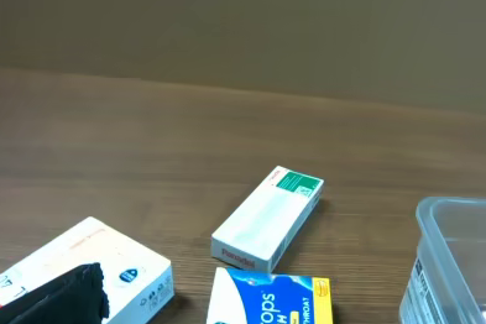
how far is the white box near (x=251, y=240) off the gripper centerline, left or right (m)? A rough figure will do. Just the number. Count right as positive.
=> -0.04
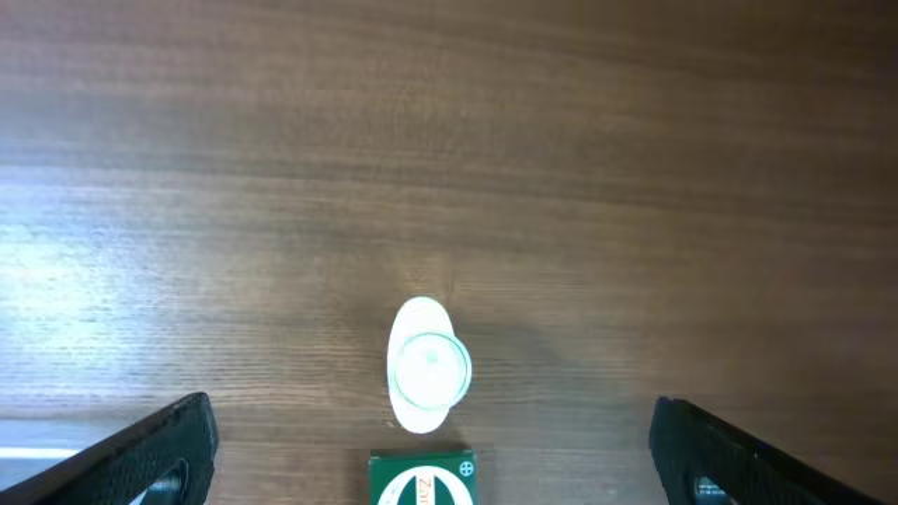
how far is the green box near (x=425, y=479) off the gripper centerline, left or right (m)? A rough figure will do. Just the number. Positive means right.
=> -0.01
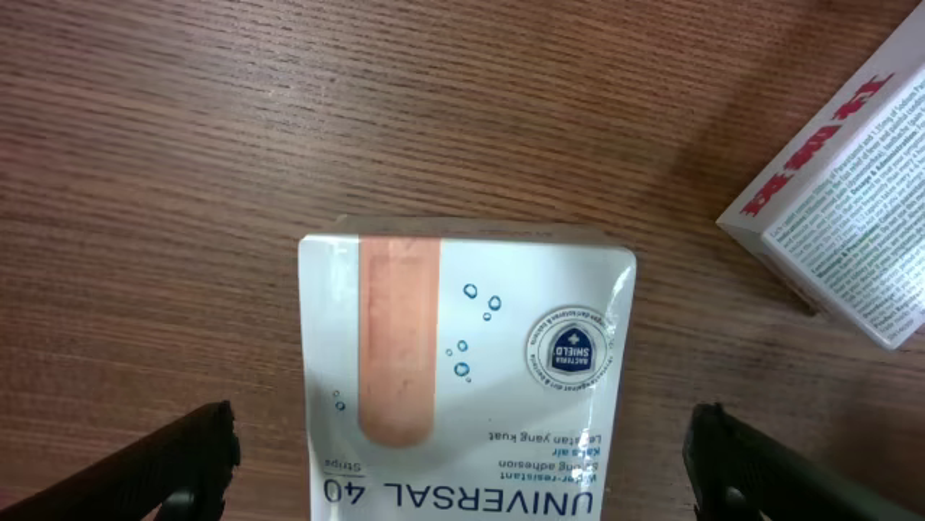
how far is the white box near (x=827, y=214) off the gripper centerline, left or right (m)? A rough figure will do. Just the number. Positive means right.
=> +0.09
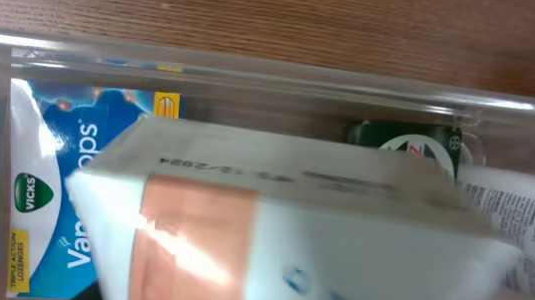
how far is the bottle near (x=522, y=200) off the gripper centerline, left or right (m)? A rough figure will do. Just the number. Use signs: + is right.
=> +0.13
